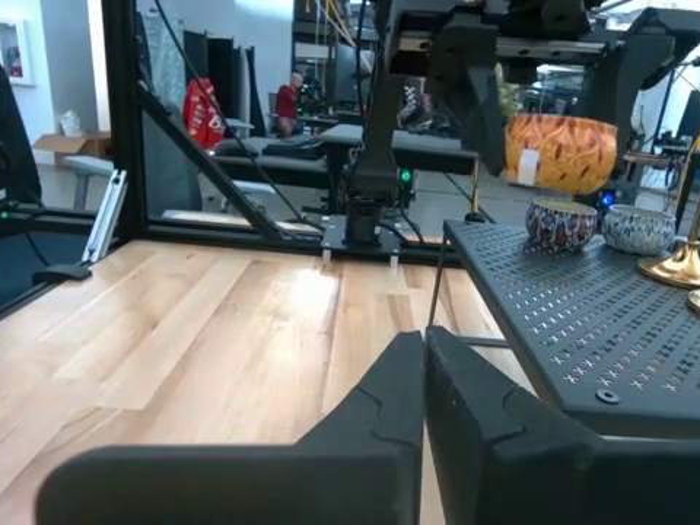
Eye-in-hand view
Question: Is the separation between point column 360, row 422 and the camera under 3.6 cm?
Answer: no

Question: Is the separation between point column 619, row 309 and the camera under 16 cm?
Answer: no

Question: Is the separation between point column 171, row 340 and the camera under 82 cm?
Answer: yes

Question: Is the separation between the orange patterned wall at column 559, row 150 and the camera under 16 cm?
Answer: no

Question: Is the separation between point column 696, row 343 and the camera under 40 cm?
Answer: yes

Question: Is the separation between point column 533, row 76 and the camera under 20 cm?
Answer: no

